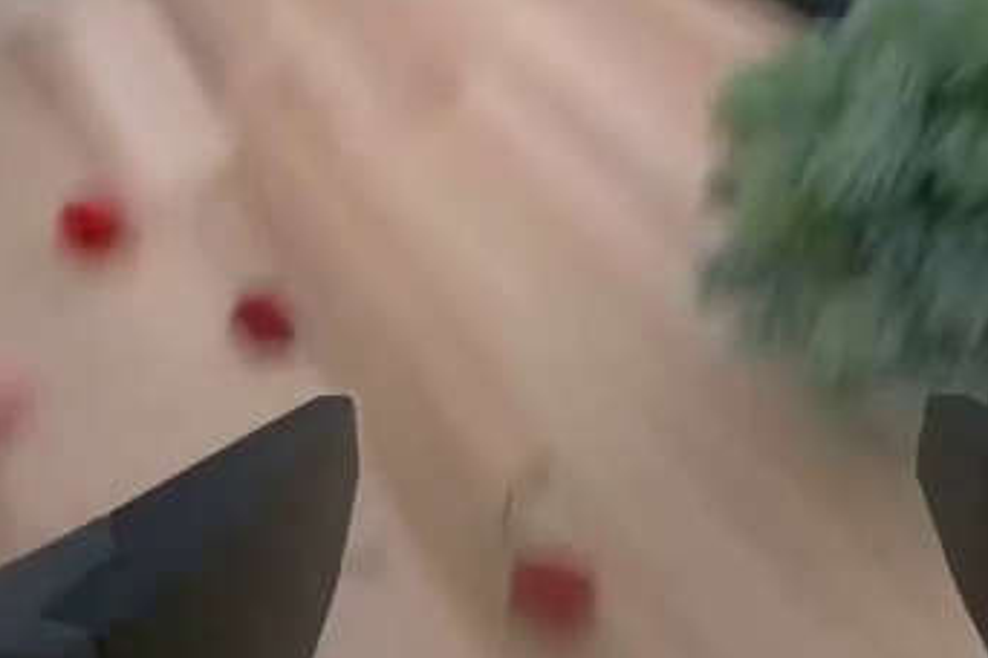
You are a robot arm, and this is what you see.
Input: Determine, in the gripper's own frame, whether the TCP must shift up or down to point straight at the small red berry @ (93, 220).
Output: Down.
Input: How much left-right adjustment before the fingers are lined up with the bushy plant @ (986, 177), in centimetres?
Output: 8.3 cm to the right.
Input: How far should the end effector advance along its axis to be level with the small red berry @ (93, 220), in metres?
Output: 0.265 m.
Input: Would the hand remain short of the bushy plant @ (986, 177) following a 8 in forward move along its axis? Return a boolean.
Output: False
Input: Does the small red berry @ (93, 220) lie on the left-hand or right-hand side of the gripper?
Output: Left.
